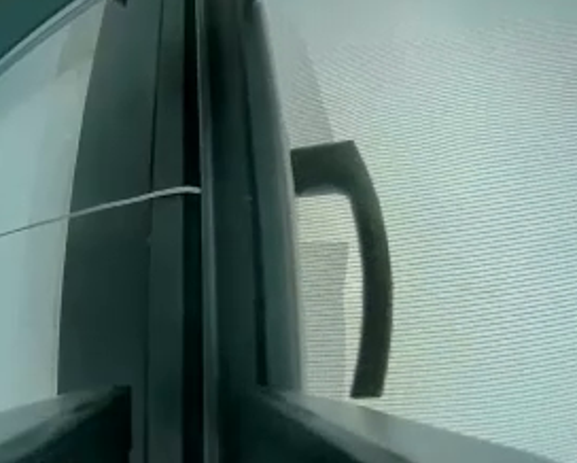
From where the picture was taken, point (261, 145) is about 0.132 meters away.
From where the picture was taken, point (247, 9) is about 0.143 meters away.
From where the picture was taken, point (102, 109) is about 0.167 meters away.
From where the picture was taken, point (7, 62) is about 0.433 meters away.
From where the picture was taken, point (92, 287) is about 0.134 meters away.
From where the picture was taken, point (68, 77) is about 0.377 meters away.
